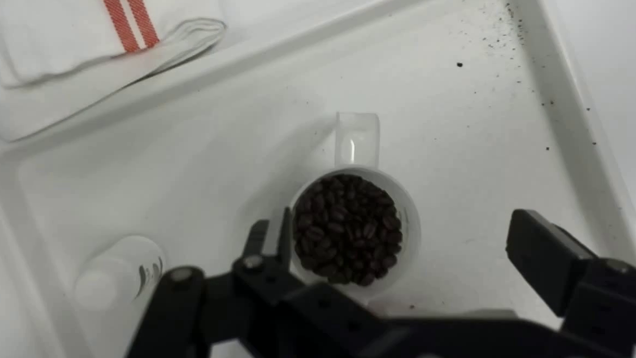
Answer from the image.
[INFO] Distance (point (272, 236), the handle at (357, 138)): 200 mm.
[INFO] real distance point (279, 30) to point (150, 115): 123 mm.
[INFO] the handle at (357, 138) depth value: 321 mm.
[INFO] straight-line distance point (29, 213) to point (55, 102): 97 mm.
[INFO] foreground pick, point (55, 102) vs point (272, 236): Point (272, 236).
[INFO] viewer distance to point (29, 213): 317 mm.
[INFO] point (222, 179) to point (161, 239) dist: 68 mm.
